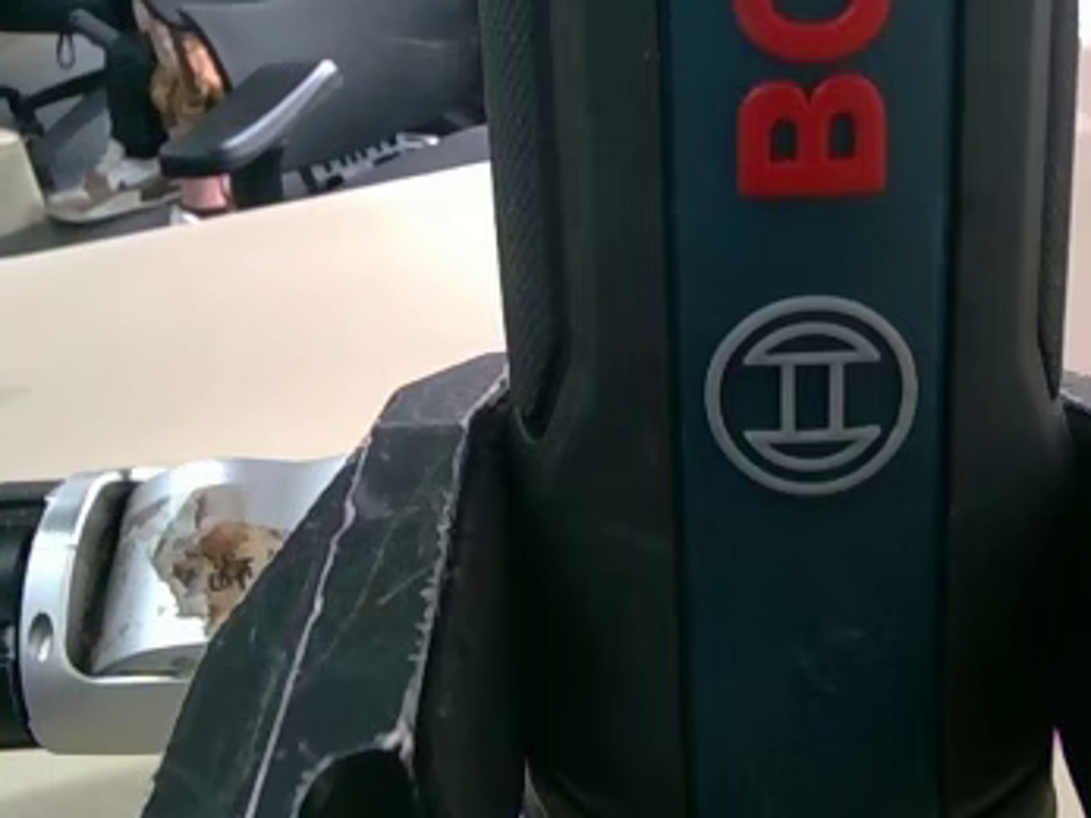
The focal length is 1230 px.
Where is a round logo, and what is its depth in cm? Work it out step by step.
Location: (815, 375)
Edge pixels: (705, 396), (916, 396)
Apparent span = 916 - 705 = 211 px
True span ≈ 1.2 cm
Depth = focal length × true span / apparent span = 1230 × 1.2 / 211 = 7.0 cm
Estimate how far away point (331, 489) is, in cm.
7.0
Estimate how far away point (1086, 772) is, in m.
0.078
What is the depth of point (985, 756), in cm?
7.6
